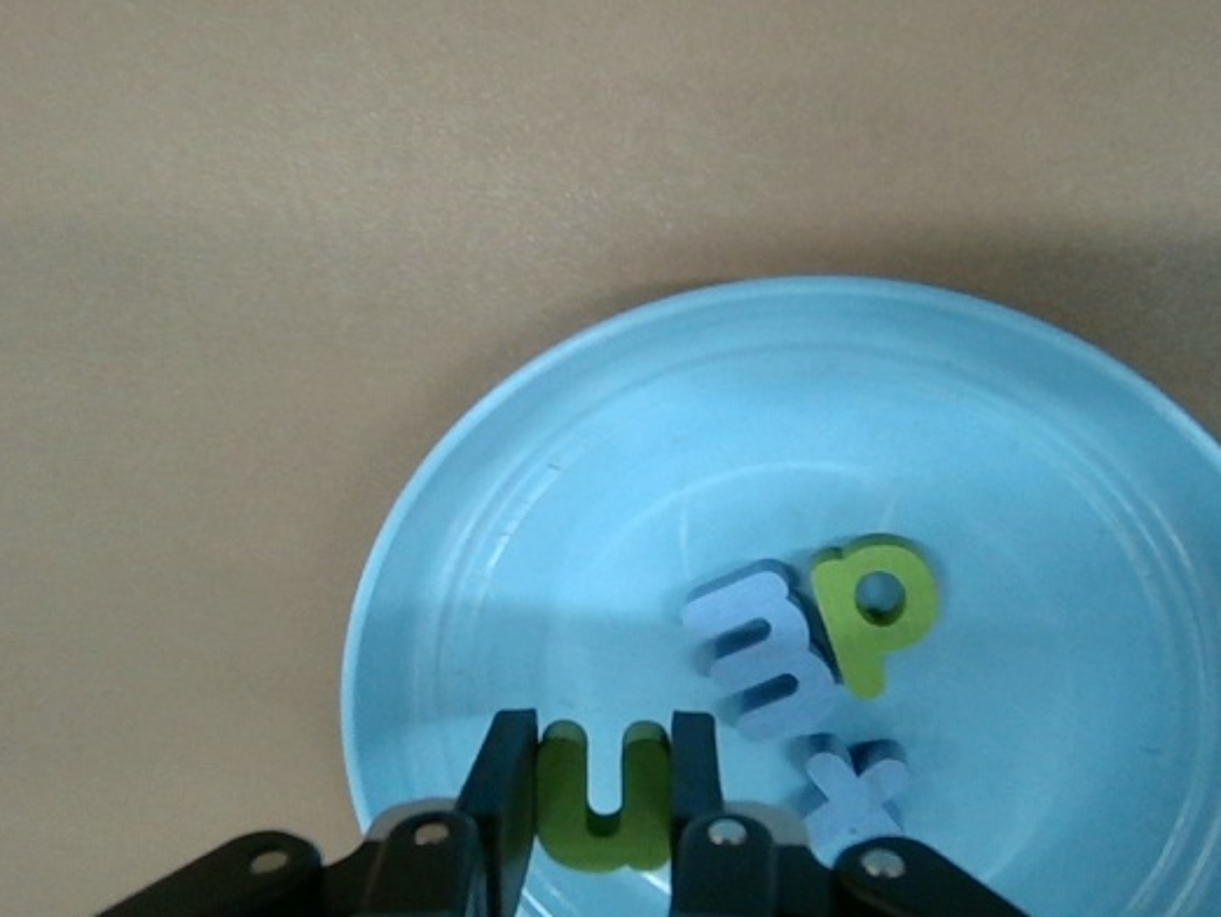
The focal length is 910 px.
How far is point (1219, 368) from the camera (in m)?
0.183
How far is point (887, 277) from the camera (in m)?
0.187
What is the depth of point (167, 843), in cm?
24.4
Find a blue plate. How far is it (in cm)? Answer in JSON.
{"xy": [1114, 719], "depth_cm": 19.1}
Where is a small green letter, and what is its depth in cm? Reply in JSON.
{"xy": [861, 632], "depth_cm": 18.8}
